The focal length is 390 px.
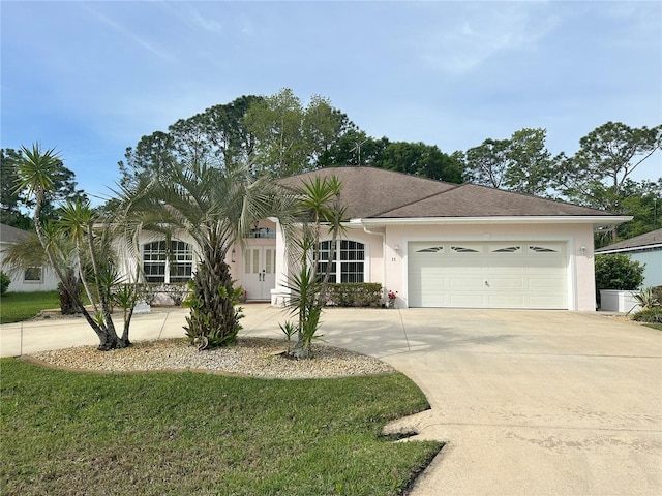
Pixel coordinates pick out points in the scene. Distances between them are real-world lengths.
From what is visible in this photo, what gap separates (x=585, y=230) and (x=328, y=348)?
10.7m

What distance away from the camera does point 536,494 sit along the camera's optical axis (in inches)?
112

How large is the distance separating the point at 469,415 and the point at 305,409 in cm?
180

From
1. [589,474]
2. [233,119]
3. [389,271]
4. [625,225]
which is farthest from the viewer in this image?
[233,119]

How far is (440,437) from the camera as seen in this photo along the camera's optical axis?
376cm

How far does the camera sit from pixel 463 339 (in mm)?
8086

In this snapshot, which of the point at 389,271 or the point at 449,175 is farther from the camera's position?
the point at 449,175

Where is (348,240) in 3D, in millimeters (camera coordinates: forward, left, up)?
(14852, -645, 293)

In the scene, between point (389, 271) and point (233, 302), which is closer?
point (233, 302)

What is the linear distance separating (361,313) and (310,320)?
6.17 m

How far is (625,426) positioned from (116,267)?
816 centimetres

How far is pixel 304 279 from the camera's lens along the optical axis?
20.4 ft

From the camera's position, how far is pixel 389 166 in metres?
37.6

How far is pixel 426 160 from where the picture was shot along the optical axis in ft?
123

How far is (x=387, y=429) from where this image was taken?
409 centimetres

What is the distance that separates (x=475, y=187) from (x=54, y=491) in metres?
15.9

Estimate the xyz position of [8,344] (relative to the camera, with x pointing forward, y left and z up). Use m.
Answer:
(8.04, 6.59, -1.98)

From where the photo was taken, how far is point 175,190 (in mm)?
6559

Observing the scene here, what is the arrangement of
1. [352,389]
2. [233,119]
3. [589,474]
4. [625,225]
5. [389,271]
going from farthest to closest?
[233,119]
[625,225]
[389,271]
[352,389]
[589,474]

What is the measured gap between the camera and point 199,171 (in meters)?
6.68

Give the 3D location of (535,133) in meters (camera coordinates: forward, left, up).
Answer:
(39.97, -20.78, 11.62)

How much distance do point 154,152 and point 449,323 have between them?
783 centimetres

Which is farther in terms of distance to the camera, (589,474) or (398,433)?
(398,433)
